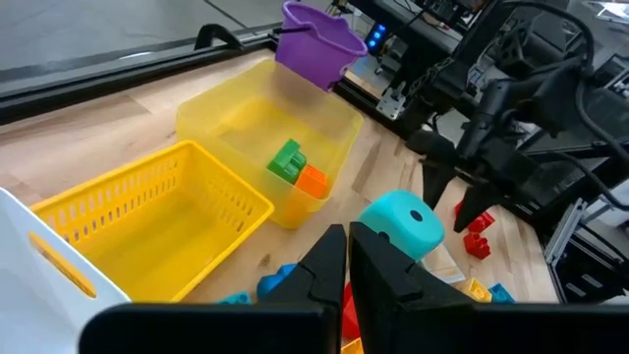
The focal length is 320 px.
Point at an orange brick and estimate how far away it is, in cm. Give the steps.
Pixel: (312, 182)
Endpoints: (300, 173), (328, 191)
Apparent size = sqrt((328 - 300)**2 + (191 - 173)**2) = 33 px
Physical size ~ 3.8 cm
Distance = focal length * physical size / apparent size = 320 * 3.8 / 33 = 36.8 cm
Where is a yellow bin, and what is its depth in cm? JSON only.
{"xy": [257, 109], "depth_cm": 52.3}
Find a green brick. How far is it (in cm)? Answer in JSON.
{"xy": [286, 158], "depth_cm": 40.9}
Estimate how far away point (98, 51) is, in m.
1.932
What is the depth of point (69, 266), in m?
0.191
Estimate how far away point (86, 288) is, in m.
0.194
